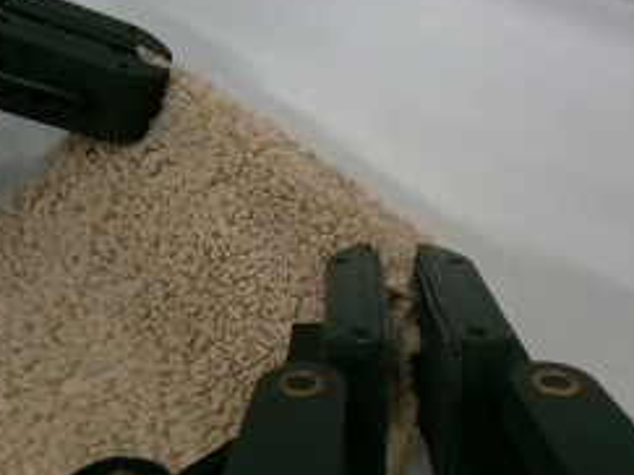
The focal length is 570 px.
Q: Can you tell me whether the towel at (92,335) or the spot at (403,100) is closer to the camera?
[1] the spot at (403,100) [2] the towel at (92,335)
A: 2
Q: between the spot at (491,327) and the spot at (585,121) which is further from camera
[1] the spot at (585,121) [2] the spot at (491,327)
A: 1
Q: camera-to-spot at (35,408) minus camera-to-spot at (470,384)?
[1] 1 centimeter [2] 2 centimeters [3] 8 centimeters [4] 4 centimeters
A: 4
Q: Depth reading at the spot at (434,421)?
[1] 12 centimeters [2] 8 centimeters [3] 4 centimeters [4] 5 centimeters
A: 2
